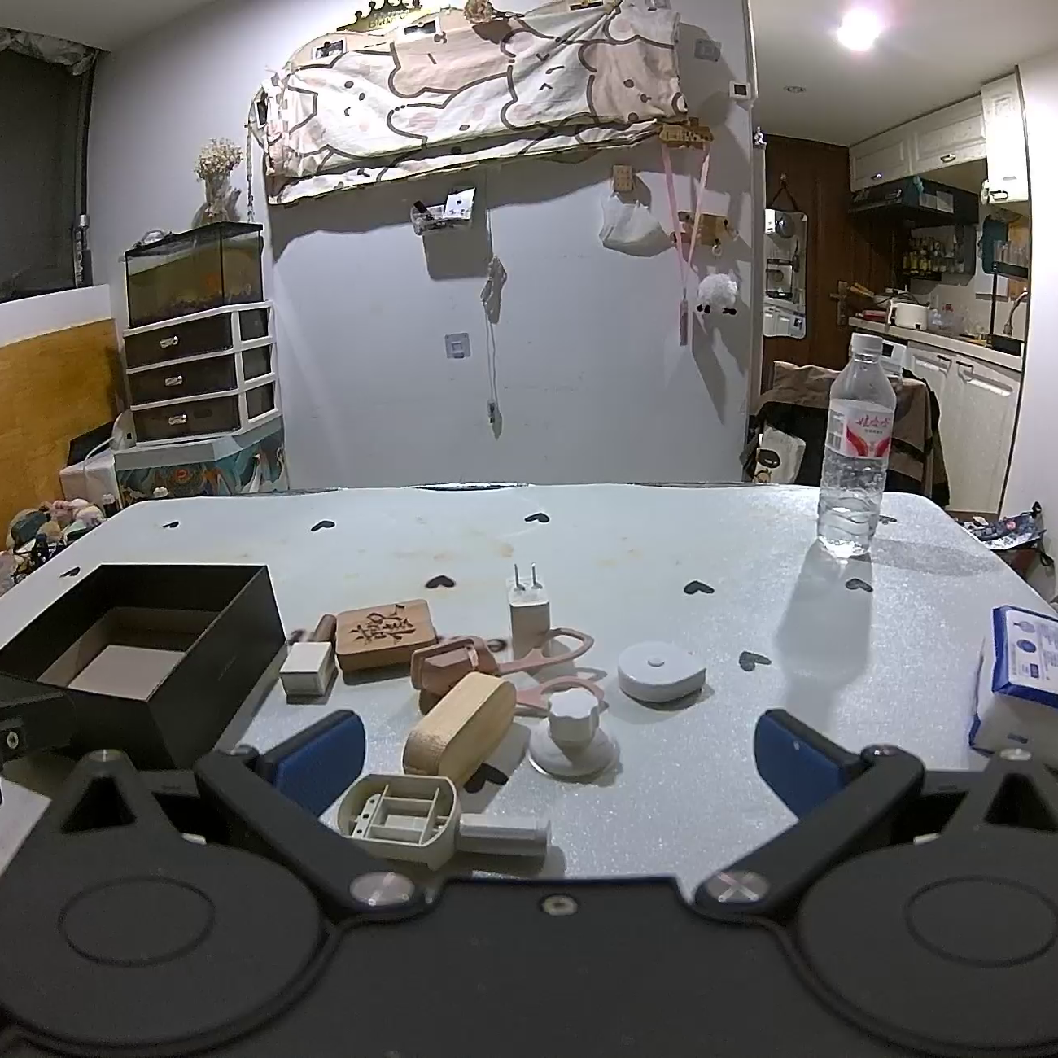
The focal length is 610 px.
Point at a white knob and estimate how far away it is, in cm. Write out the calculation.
Position in the image: (572, 710)
Endpoints: (574, 688), (574, 747)
Apparent size = 747 - 688 = 59 px
Physical size ≈ 3.5 cm
Depth = focal length · physical size / apparent size = 610 · 3.5 / 59 = 36.2 cm
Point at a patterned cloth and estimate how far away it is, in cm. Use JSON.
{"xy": [436, 93], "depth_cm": 100.9}
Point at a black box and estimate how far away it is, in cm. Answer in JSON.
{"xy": [155, 655], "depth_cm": 42.6}
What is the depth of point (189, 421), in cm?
116.1
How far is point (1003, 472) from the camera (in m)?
1.679
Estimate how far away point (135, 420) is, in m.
1.164
